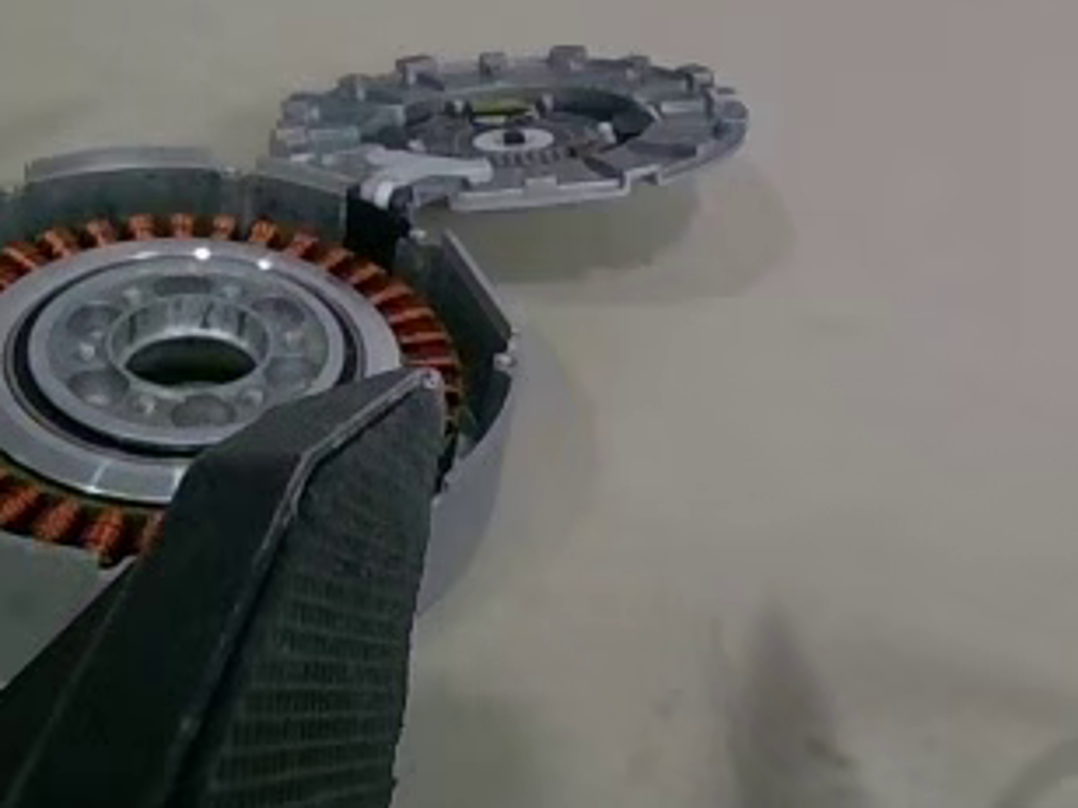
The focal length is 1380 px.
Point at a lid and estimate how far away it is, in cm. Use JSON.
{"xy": [495, 131], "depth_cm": 24.7}
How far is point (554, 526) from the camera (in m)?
0.20
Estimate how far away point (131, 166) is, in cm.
20.6
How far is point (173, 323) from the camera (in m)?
0.19
